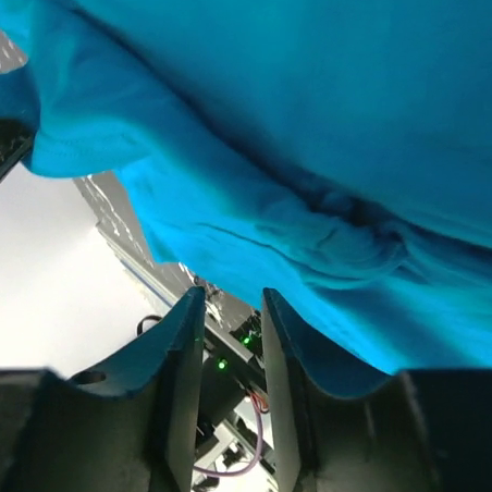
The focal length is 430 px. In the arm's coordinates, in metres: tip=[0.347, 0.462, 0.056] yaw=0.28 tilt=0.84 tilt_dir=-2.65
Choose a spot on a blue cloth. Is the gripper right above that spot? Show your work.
Blue cloth: at (355, 144)
Going straight down, the gripper lands at: (282, 253)
Error right in the picture: about 0.010 m
Error up in the picture: about 0.060 m
Picture right, in the arm's axes = (cos(yaw), sin(yaw)) = (cos(0.28), sin(0.28)) = (0.961, 0.276)
Picture up, in the arm's axes = (-sin(yaw), cos(yaw)) = (-0.276, 0.961)
Move = error right * picture right + error up * picture up = 0.010 * (0.961, 0.276) + 0.060 * (-0.276, 0.961) = (-0.007, 0.060) m
Goal = tip + move = (0.347, 0.462) + (-0.007, 0.060) = (0.340, 0.522) m
Length of the move = sqrt((-0.007)^2 + 0.060^2) = 0.060 m
Lined up (within 0.02 m)? 0.060 >= 0.02, so no
